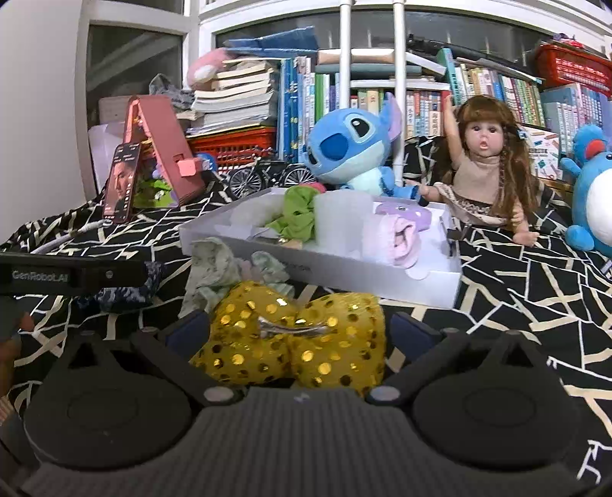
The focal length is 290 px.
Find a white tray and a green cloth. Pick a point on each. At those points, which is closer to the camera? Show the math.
White tray: at (344, 267), depth ≈ 24.1 cm
Green cloth: at (298, 218), depth ≈ 32.6 cm
Compare the depths: 24.1 < 32.6
Closer to the camera: white tray
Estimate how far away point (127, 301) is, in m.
0.205
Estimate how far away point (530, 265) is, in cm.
27.3
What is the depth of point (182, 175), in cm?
54.6
